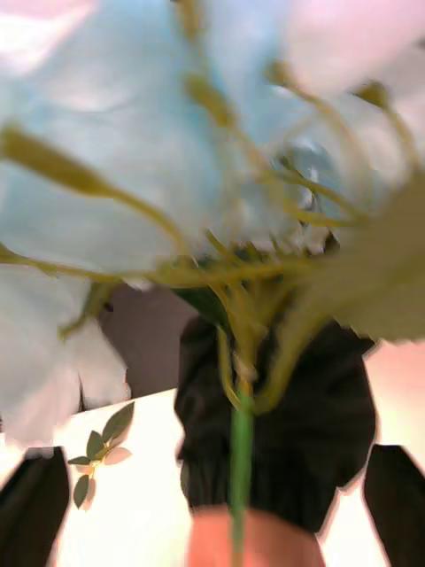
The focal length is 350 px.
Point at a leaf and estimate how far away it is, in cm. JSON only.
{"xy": [117, 423], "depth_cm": 57.2}
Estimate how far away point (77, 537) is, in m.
0.490
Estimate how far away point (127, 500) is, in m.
0.480
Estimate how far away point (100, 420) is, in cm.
60.4
